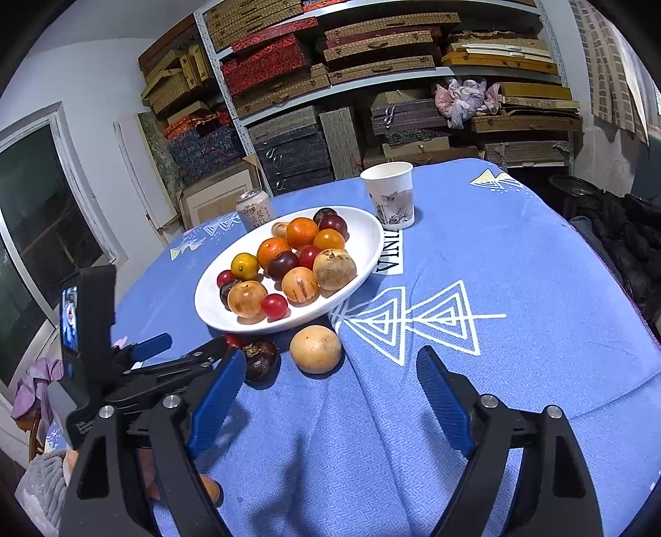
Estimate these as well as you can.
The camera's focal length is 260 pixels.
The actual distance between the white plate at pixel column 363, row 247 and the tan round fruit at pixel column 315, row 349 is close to 161 millimetres.
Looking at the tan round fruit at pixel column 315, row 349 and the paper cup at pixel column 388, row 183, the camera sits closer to the tan round fruit.
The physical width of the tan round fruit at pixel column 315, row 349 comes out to 41 millimetres.
